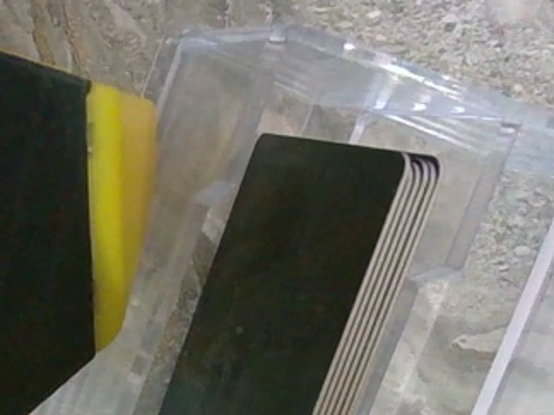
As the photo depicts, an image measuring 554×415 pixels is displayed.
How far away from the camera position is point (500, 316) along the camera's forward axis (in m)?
0.15

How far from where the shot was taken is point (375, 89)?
0.14 meters

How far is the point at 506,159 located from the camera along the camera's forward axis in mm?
146

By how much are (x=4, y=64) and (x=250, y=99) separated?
2.99 inches

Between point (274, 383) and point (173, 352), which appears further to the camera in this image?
point (173, 352)

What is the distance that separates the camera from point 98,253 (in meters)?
0.08

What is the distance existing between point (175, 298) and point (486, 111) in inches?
3.01

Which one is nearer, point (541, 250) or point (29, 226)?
point (29, 226)

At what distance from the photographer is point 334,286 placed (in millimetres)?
89

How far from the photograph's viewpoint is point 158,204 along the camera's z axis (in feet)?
0.45

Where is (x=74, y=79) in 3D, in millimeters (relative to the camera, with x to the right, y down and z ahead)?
(-22, -14, 72)

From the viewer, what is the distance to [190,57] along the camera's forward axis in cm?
13.6

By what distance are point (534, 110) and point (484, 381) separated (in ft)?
0.20

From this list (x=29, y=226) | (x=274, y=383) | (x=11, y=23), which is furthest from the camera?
(x=11, y=23)

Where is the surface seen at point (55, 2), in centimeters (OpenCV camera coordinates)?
(-4.4, -4.1, 13.1)

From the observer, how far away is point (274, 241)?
103 mm

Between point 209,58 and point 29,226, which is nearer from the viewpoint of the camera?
point 29,226

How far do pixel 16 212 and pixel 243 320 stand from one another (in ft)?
0.14

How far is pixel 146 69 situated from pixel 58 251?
0.220ft

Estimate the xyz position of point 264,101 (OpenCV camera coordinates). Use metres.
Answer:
(-0.003, -0.022, 0.138)

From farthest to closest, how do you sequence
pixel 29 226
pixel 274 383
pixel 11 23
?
pixel 11 23, pixel 274 383, pixel 29 226

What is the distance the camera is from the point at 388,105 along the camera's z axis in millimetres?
142

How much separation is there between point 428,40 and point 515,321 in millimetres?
64
